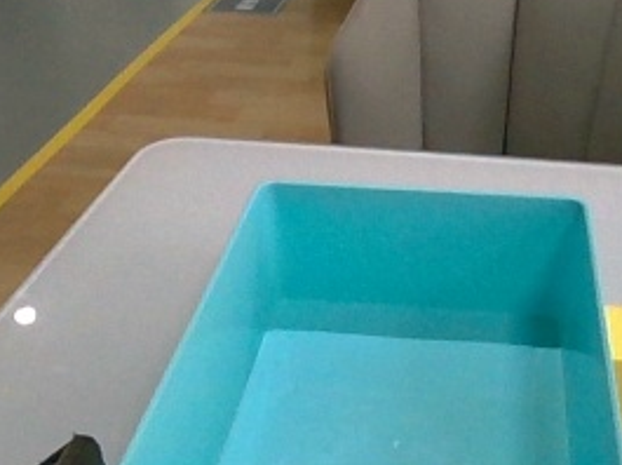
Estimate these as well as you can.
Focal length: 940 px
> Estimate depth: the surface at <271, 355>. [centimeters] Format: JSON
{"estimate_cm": 68.8}
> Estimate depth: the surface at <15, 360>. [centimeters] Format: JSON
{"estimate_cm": 71.1}
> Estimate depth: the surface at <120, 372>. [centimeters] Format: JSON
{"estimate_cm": 69.1}
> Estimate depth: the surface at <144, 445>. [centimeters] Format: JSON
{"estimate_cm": 46.5}
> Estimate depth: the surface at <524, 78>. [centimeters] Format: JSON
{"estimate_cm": 108.3}
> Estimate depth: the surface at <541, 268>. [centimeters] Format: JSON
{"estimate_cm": 68.1}
